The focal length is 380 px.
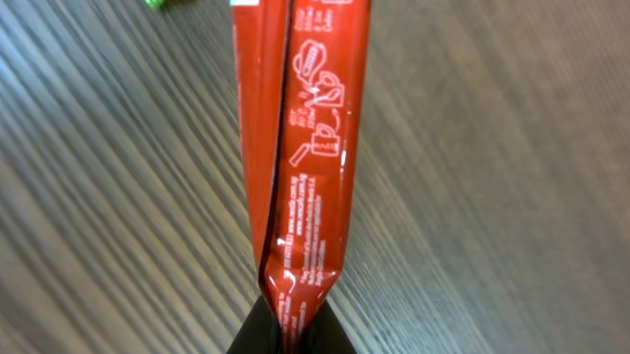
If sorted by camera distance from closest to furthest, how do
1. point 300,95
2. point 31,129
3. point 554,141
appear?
point 300,95
point 31,129
point 554,141

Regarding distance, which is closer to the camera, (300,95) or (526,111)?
(300,95)

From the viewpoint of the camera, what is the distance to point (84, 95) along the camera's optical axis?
15.8 cm

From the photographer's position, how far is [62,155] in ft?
0.53

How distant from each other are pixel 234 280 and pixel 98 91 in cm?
10.5

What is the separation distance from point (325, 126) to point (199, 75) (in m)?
0.12

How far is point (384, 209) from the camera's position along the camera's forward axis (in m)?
0.18

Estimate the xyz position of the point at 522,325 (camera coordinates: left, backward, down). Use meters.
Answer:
(-0.102, -0.190, 0.074)

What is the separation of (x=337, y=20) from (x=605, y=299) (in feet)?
0.69

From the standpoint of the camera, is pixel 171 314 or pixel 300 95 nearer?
pixel 300 95

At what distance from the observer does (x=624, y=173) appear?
18.4 cm

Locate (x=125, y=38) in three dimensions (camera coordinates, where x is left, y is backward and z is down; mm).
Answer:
(82, -156, -60)

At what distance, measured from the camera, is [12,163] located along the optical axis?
159 mm

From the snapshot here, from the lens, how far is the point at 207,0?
0.16 m

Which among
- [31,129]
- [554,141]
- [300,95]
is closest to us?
[300,95]

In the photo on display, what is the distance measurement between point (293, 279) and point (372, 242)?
0.366 ft

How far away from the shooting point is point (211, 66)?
0.528 feet

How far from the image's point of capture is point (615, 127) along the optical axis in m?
0.18

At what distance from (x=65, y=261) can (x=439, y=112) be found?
18.5cm

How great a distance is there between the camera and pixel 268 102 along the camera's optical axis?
0.06 meters

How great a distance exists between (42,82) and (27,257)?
0.08 metres

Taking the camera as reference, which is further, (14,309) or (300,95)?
(14,309)

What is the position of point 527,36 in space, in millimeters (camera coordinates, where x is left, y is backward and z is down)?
(-95, -171, -63)
